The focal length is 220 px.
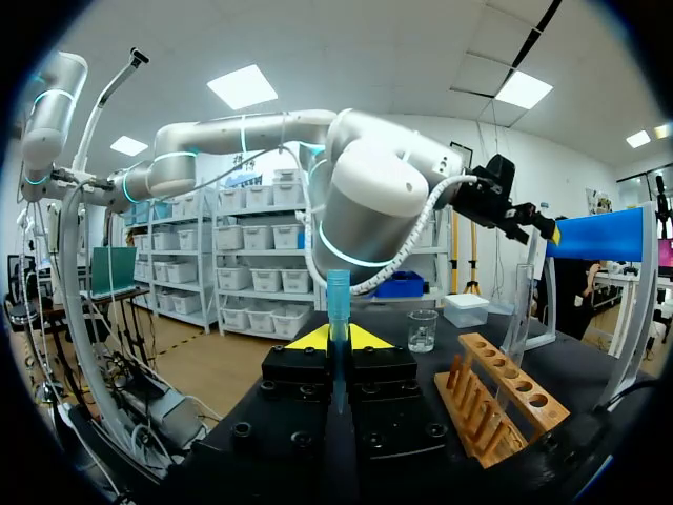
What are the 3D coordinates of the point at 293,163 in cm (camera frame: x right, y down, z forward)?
(-57.1, -100.8, 253.7)

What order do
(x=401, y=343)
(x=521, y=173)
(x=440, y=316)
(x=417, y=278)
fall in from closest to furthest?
(x=401, y=343), (x=440, y=316), (x=417, y=278), (x=521, y=173)

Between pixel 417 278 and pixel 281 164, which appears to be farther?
pixel 281 164

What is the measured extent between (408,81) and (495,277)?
7.893 ft

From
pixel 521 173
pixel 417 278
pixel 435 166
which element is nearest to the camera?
pixel 435 166

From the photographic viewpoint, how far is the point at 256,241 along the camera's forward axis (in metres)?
2.070

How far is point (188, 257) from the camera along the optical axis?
2.612 meters

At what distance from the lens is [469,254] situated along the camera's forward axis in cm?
222.5

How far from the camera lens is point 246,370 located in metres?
1.468

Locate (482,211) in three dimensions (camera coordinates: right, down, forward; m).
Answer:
(0.198, -0.048, 0.263)

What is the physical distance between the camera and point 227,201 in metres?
2.118

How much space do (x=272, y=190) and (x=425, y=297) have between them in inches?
69.56

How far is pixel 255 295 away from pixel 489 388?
2108 mm

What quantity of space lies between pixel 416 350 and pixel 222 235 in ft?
7.098

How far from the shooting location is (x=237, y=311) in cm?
203.8

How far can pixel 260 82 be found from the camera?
165.1cm

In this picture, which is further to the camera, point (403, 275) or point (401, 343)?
point (403, 275)

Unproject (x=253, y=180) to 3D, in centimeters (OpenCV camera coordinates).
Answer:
(-110.4, -83.8, 259.0)

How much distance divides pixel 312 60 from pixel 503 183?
206.2 centimetres

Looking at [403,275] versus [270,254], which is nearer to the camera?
[270,254]

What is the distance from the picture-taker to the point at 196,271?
8.388ft

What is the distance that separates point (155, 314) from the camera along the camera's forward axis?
7.513 feet

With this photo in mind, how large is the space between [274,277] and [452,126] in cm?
275.7
